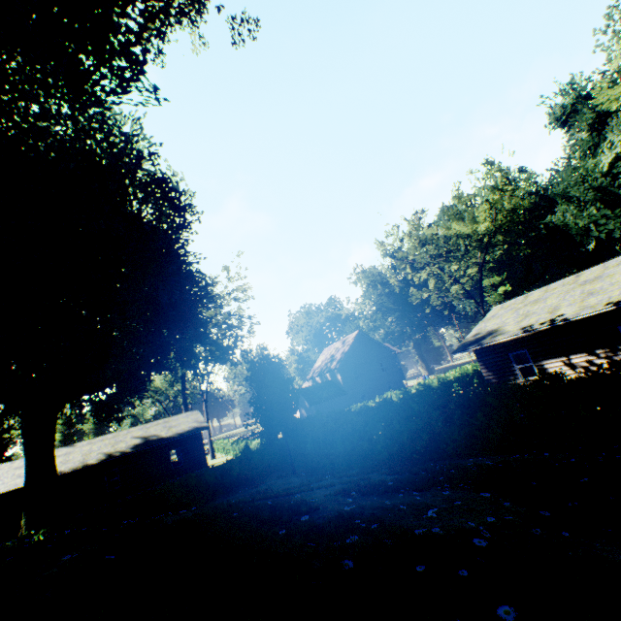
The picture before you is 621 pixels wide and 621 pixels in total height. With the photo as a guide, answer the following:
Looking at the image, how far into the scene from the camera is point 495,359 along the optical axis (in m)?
18.4

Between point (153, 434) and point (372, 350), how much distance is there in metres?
29.8

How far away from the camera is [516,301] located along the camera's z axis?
21047mm

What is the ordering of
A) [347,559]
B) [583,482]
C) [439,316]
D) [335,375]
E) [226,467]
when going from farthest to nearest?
[439,316], [335,375], [226,467], [583,482], [347,559]

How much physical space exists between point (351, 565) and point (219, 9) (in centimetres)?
1516

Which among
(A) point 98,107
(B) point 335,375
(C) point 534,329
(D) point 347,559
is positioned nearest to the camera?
(D) point 347,559

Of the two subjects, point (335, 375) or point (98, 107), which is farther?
point (335, 375)

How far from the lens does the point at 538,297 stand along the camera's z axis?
19078 millimetres

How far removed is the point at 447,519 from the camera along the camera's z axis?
276 cm

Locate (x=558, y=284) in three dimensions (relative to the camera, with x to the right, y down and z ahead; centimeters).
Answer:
(1507, -156, 1888)

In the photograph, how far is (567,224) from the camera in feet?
173

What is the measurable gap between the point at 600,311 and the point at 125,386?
3222cm

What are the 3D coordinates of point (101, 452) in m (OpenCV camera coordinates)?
(-18.21, 12.38, 27.05)

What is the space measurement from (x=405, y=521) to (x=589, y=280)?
778 inches

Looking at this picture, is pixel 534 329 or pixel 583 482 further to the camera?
pixel 534 329

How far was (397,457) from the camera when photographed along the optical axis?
1342 cm

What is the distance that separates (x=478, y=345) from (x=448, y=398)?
7.63 metres

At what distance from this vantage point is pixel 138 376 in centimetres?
2841

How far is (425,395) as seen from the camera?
44.2 ft

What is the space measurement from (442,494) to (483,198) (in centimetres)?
6789

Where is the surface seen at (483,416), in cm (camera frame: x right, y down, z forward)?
(509, 313, 913)

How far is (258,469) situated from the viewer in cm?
2288
